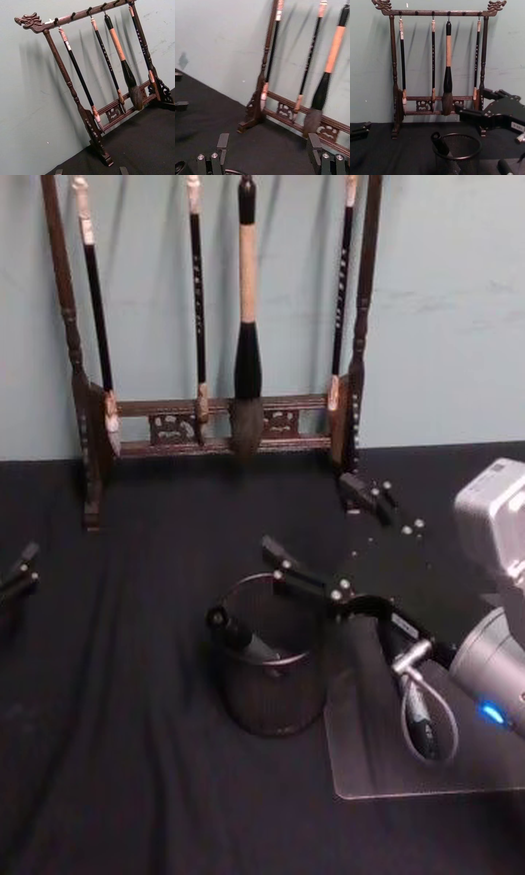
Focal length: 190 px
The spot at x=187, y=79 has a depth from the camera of 71.5 cm.
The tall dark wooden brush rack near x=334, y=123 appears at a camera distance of 37.5 cm.
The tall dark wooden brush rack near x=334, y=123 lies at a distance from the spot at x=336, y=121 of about 0.6 cm.
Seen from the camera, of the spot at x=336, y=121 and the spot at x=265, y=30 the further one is the spot at x=265, y=30.
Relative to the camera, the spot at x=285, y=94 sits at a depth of 50.3 cm.
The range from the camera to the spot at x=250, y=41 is 54.0 cm.
